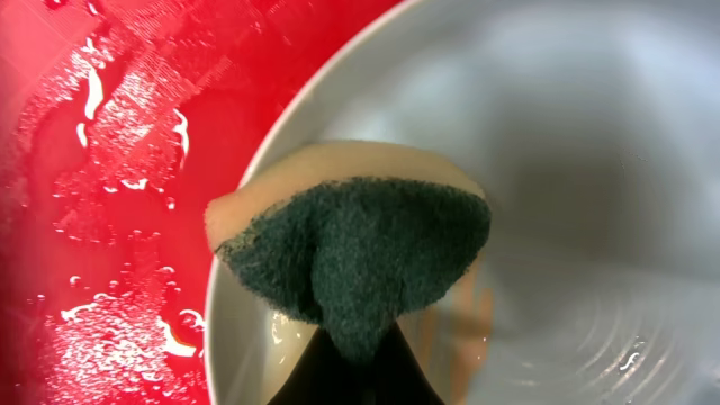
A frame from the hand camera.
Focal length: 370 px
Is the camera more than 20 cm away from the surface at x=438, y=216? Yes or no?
No.
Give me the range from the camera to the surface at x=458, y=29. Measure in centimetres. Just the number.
8.7
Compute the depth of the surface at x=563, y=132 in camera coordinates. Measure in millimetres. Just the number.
96
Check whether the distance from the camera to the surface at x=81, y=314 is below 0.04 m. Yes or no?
No.
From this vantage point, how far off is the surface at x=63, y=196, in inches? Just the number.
3.6
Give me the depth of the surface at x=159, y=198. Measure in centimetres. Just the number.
9.5
